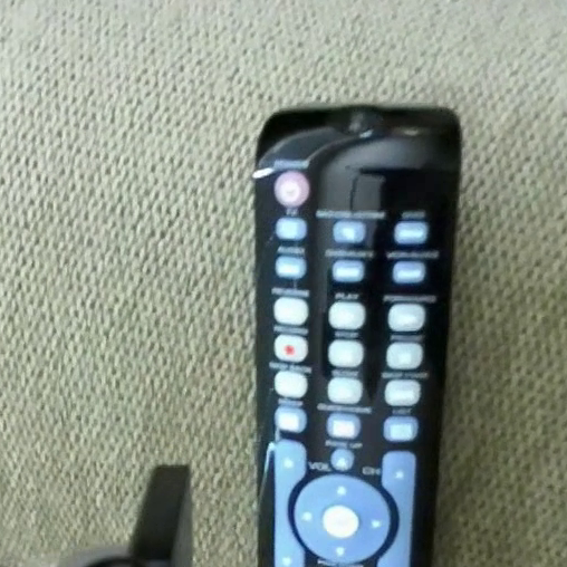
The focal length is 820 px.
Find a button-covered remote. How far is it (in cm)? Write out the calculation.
Location: (357, 368)
Edge pixels: (256, 387), (444, 396)
Span in the image = sqrt((444 - 256)**2 + (396 - 387)**2) = 188 px
True span ~ 4.7 cm
Depth = focal length * true span / span in the image = 820 * 4.7 / 188 = 20.5 cm
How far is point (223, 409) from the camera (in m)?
0.243
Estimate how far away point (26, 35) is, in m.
0.257
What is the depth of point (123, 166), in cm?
24.3
